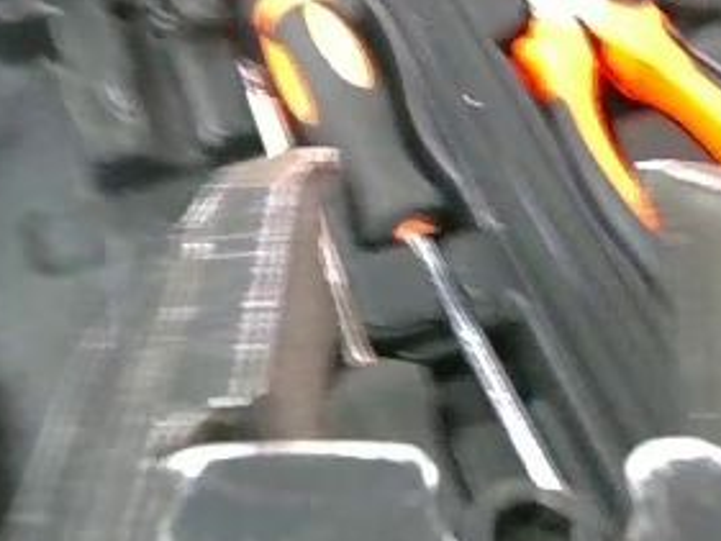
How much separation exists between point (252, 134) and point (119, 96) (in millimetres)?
34

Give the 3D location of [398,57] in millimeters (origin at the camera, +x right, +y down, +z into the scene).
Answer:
(10, -55, 256)

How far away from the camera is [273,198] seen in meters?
0.09

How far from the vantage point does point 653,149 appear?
0.24m

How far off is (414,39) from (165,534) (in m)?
0.21

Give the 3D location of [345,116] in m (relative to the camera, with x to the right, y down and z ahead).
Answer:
(-0.004, -0.038, 0.245)

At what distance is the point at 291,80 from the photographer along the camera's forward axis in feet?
0.84

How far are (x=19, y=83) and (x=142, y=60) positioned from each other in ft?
0.11

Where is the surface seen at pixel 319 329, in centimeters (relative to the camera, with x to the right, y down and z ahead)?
(-0.3, 0.5, 8.5)

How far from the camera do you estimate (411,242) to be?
0.753 ft

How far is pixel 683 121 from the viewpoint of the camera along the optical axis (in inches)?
9.73

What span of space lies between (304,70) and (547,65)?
6.1cm

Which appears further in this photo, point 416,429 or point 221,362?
point 416,429

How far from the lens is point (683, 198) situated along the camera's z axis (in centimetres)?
10.0

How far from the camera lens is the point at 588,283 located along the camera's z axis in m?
0.22

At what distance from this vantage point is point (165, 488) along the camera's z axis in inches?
2.60

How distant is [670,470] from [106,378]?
38 millimetres

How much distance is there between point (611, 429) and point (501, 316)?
0.03 meters

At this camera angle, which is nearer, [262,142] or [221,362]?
[221,362]

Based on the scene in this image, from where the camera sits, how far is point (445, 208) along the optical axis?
0.773 ft

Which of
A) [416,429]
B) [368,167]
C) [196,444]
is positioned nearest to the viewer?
[196,444]

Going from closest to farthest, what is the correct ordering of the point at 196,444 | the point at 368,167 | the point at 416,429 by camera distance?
the point at 196,444, the point at 416,429, the point at 368,167

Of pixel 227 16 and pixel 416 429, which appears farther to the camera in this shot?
pixel 227 16
